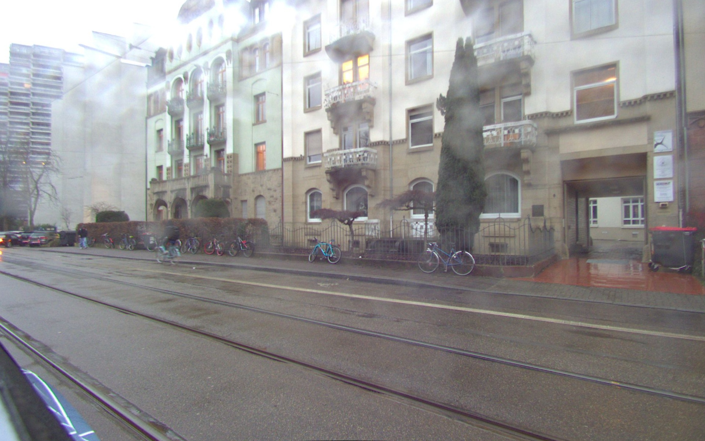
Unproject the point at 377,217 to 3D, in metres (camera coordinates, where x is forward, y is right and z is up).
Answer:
(19.59, 1.63, 0.07)

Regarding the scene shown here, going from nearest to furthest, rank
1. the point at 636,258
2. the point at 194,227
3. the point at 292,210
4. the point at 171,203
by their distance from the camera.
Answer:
the point at 636,258 → the point at 194,227 → the point at 292,210 → the point at 171,203

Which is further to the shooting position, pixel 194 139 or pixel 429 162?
pixel 194 139

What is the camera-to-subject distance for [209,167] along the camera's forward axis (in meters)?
29.0

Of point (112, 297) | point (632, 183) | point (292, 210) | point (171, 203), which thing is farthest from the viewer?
point (171, 203)

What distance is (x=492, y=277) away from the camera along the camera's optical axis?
34.2 ft

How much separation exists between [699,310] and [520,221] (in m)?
7.22

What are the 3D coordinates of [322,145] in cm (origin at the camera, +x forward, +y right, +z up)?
(2252, -148, 442)

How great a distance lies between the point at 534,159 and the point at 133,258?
19.7m

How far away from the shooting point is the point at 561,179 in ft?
47.6

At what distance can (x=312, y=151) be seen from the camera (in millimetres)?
23324

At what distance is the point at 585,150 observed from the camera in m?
14.0

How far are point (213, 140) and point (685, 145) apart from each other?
26.5m

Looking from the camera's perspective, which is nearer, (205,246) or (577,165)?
(577,165)

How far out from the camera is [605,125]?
44.7 feet

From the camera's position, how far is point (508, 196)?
637 inches

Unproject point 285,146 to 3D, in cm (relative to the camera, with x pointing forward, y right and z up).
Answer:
(2413, -403, 468)

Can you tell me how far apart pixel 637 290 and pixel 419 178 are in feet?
37.1

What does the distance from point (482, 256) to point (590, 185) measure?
854 centimetres

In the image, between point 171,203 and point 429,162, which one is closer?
point 429,162

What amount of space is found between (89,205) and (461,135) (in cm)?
5445

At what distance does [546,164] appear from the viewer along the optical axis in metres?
14.7

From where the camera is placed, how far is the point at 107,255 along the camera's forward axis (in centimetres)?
2177
